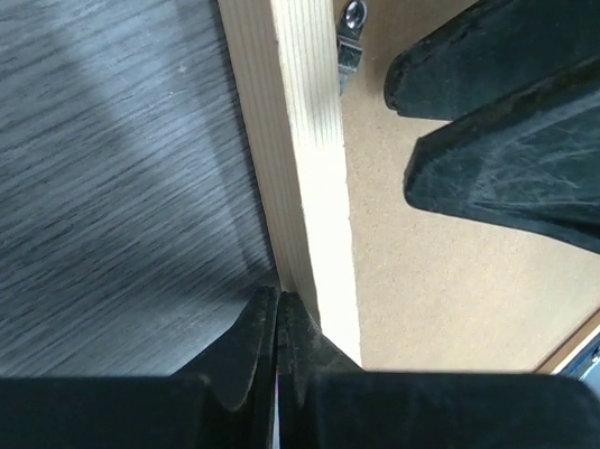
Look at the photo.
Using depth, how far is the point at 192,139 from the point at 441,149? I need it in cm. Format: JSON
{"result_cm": 5.6}

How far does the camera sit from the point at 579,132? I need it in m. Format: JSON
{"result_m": 0.077}

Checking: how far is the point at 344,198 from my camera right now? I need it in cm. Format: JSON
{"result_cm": 12.7}

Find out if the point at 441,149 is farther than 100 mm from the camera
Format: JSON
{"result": false}

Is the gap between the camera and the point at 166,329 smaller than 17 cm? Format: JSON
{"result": true}

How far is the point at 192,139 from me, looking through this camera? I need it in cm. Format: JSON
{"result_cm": 11.1}

